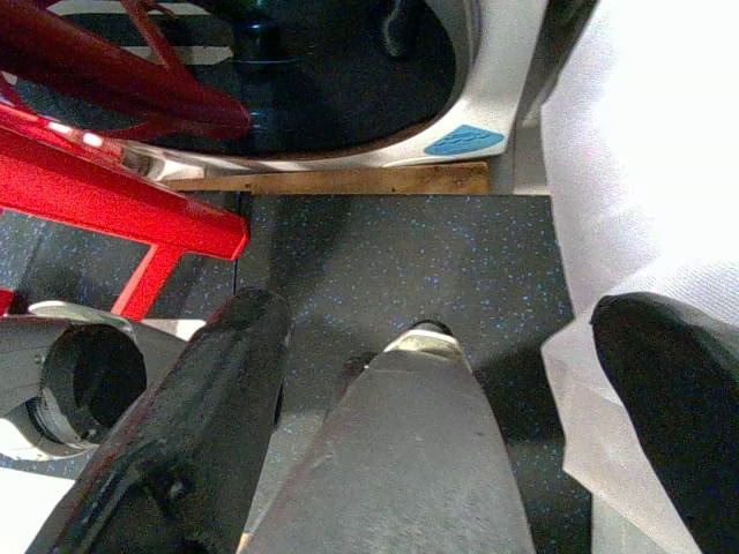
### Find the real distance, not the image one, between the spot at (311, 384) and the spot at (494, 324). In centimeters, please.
26.2 centimeters

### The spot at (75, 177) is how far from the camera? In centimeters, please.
44.1 centimeters

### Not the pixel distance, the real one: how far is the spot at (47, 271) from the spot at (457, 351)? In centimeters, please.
78.9 centimeters

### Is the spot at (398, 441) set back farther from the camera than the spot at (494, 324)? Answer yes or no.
No

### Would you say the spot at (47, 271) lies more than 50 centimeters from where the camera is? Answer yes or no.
Yes

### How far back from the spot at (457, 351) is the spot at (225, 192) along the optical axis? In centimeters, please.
45.4 centimeters

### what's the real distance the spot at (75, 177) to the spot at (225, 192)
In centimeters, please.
26.2 centimeters

